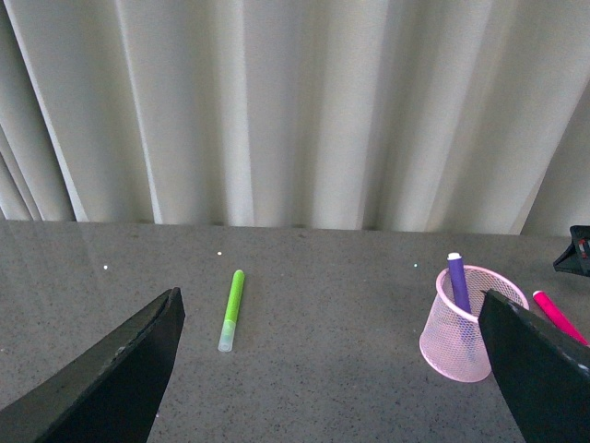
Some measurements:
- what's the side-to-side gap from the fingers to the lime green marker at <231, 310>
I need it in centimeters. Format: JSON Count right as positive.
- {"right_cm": -8.7}
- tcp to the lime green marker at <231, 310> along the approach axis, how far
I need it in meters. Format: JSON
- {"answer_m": 0.269}
